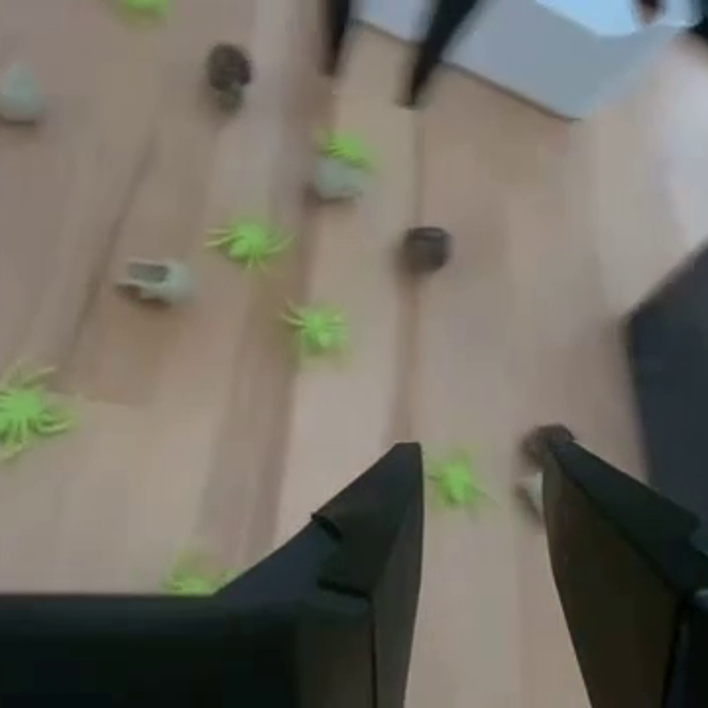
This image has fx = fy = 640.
With image x growing to the right, if the target is the small green spider at pixel [250, 242] and the gripper is at the lime-green spider at pixel [20, 412], is the error (target x minus gripper x) negative or positive?
Answer:
positive
After applying np.flipud to the image, which would appear higher, the small green spider at pixel [250, 242] or the lime-green spider at pixel [20, 412]?
Answer:
the lime-green spider
Would a gripper moving from the lime-green spider at pixel [20, 412] to the small green spider at pixel [250, 242] need to go rightward in the frame?
Answer:
yes
